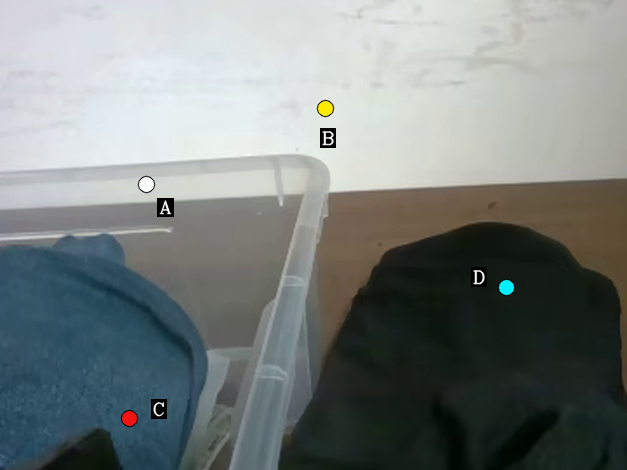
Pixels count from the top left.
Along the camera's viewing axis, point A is 39.0 cm out.
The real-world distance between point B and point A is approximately 26.2 cm.
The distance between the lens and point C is 21.3 cm.
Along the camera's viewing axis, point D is 36.7 cm out.
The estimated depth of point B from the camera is 59.9 cm.
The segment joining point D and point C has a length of 25.2 cm.
